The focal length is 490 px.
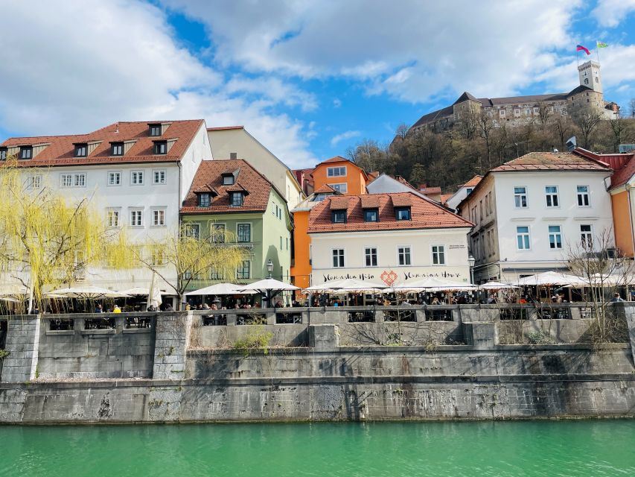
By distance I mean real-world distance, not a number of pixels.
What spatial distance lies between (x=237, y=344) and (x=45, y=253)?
32.4 feet

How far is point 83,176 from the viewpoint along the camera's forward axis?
35.9m

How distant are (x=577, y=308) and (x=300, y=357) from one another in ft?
40.6

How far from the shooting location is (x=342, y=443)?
18.0 metres

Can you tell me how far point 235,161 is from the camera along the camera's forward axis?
39406 mm

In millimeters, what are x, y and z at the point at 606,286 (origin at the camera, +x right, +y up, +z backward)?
(14179, -2357, -23938)

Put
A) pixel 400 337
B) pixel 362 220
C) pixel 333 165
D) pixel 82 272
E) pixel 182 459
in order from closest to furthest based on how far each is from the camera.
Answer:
pixel 182 459 < pixel 400 337 < pixel 82 272 < pixel 362 220 < pixel 333 165

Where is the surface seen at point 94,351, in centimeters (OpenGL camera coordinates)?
(-990, -500, -2161)

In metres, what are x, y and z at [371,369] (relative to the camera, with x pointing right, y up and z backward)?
(2.26, -5.50, -20.53)

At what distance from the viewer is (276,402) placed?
66.4 ft

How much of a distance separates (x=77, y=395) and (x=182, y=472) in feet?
24.6

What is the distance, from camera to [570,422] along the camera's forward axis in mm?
19172

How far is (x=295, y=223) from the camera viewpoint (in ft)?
126

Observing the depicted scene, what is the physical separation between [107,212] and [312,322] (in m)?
17.4

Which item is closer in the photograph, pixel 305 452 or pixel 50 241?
pixel 305 452

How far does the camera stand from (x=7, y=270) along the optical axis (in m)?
22.0

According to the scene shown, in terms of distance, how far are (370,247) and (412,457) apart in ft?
58.9

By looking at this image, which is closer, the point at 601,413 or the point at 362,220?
the point at 601,413

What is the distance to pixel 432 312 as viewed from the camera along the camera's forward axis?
72.3 ft

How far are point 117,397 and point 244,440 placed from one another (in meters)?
6.11

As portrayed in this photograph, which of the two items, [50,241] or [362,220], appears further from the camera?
[362,220]

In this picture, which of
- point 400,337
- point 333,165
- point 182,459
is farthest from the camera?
point 333,165

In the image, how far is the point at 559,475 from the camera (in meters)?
15.1
